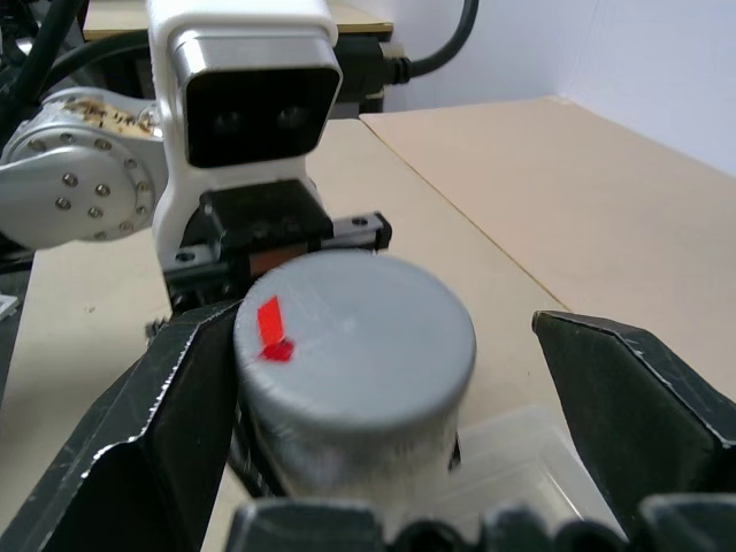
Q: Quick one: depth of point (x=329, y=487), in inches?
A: 3 in
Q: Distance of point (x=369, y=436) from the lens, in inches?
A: 3 in
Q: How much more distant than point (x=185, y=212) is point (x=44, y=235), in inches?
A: 2 in
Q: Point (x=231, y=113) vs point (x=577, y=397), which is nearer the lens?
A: Point (x=577, y=397)
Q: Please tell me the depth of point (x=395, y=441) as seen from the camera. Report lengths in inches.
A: 3 in
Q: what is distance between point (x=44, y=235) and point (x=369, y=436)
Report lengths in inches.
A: 7 in
